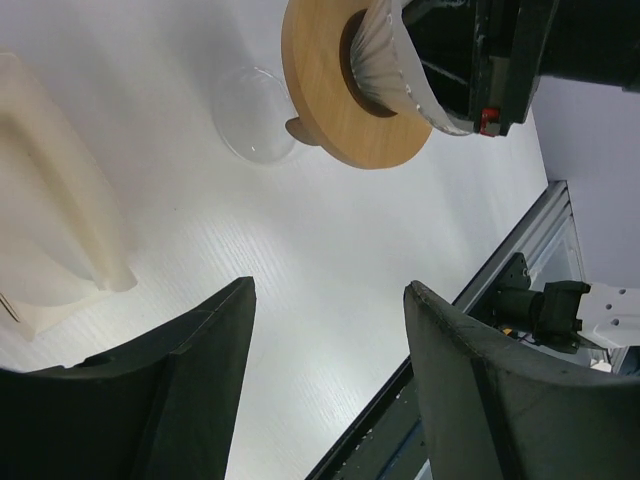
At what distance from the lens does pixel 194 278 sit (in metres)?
0.313

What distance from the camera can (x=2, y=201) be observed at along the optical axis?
23.5cm

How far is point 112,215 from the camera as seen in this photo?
0.897 feet

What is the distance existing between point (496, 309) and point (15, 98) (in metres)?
0.589

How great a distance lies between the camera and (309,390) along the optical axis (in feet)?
1.287

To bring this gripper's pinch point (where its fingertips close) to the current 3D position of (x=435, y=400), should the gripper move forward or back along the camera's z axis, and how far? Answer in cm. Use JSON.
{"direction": "back", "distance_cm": 4.4}

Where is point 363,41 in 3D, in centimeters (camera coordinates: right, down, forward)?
(1.9, -10.0, 19.5)

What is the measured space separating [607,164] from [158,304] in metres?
0.741

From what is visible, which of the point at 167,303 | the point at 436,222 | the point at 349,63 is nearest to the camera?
the point at 349,63

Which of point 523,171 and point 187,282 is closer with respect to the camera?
point 187,282

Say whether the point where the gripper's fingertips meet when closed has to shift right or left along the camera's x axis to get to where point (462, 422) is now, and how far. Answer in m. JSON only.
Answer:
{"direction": "right", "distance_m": 0.029}

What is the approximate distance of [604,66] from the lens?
0.144 meters

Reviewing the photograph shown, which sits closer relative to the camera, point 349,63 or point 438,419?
point 438,419

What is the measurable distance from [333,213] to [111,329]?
221mm

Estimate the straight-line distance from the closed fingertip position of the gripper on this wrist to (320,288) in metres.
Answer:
0.246

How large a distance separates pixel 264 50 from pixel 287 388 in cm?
31.1

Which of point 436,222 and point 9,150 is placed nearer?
point 9,150

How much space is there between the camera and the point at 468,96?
0.186m

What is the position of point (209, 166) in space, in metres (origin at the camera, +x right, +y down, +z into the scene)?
(-0.093, -0.060, 0.315)

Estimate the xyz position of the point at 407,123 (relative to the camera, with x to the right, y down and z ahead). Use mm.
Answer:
(51, -72, 240)

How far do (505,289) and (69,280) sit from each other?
1.821 feet

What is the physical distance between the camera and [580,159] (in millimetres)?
694

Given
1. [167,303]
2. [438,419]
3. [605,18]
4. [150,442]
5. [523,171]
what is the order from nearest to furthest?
[150,442] < [438,419] < [605,18] < [167,303] < [523,171]

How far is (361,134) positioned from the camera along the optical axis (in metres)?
0.220

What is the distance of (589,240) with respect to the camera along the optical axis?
77.0 cm

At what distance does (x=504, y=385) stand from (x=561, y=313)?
0.505m

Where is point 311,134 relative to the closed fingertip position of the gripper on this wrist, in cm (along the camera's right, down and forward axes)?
(-0.8, -7.7, 6.4)
